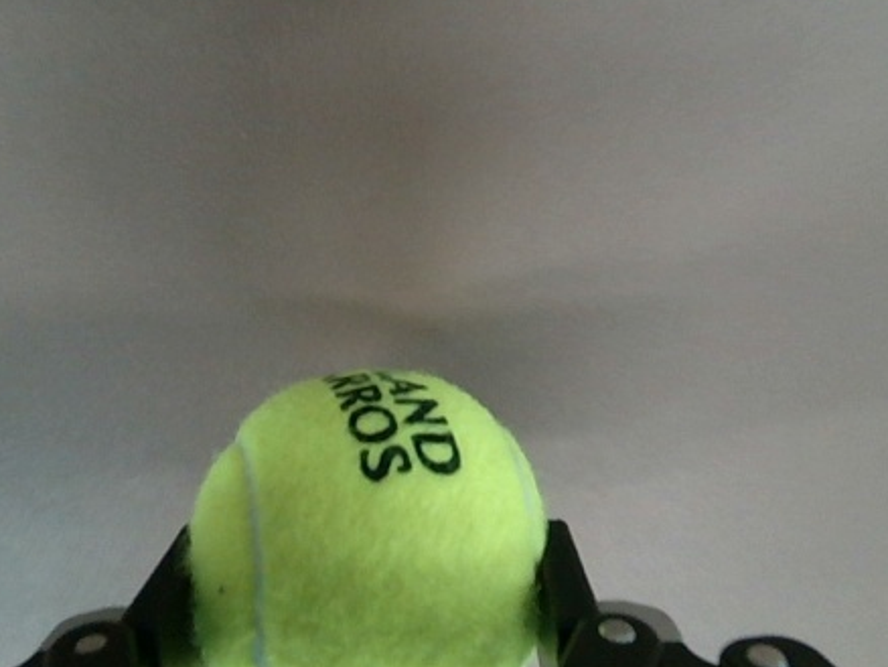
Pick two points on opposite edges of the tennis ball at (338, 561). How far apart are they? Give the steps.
Actual size ≈ 6.1 cm
Edges: (189, 561), (538, 561)
Apparent size = 538 − 189 = 349 px
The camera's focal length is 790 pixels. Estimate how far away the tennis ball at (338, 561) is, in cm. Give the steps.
Distance from the camera = focal length × actual size ÷ apparent size = 790 × 6.1 ÷ 349 = 13.8 cm
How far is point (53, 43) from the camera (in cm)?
15.3
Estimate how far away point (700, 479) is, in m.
0.221
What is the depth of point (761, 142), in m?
0.166
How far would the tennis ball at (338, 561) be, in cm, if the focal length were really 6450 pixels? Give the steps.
Distance from the camera = focal length × actual size ÷ apparent size = 6450 × 6.1 ÷ 349 = 112.7 cm
